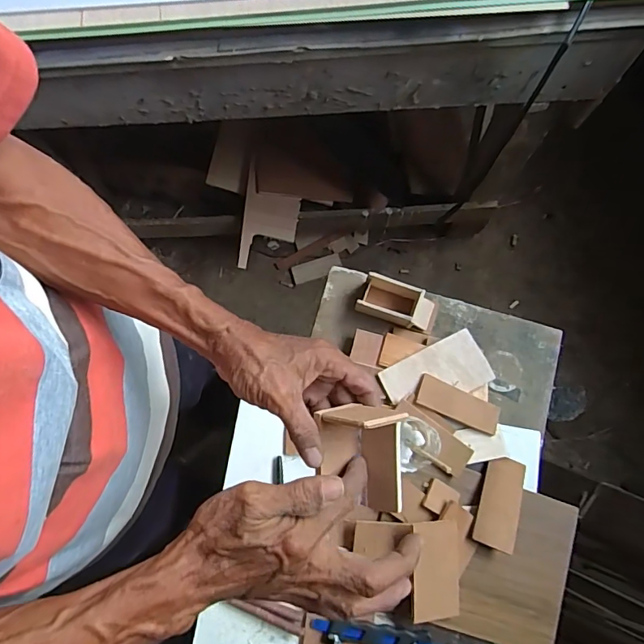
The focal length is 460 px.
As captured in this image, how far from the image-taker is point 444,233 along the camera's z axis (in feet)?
4.19

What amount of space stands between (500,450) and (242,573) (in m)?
0.40

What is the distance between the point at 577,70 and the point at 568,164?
67.7 centimetres

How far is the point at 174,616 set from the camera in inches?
11.54

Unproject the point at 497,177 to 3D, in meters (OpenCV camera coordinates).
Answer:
(0.389, -0.321, 1.023)

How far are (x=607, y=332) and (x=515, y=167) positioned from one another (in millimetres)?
573

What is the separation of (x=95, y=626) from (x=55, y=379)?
0.489 feet

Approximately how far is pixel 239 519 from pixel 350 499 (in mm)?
81

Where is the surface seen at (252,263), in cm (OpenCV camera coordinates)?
(-19.1, -16.2, 127.4)

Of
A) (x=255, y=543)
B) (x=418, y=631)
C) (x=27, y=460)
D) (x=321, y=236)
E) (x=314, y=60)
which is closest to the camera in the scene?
(x=27, y=460)

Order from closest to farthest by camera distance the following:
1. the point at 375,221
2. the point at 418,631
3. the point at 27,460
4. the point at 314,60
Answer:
the point at 27,460 < the point at 418,631 < the point at 314,60 < the point at 375,221

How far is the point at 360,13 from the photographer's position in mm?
576

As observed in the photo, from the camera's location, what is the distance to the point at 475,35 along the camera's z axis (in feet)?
1.99

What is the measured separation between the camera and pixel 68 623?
0.27m

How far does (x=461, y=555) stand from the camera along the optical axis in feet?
1.83

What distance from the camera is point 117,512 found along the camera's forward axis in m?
0.42

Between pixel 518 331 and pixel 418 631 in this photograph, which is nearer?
pixel 418 631

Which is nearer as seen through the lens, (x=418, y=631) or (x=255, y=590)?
(x=255, y=590)

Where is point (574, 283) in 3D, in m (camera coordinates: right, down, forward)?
(0.700, -0.107, 1.279)

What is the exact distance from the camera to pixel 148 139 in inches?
44.97

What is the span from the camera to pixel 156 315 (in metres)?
0.35

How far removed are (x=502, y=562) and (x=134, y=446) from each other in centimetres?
46.1

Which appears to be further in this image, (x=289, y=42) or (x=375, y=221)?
(x=375, y=221)
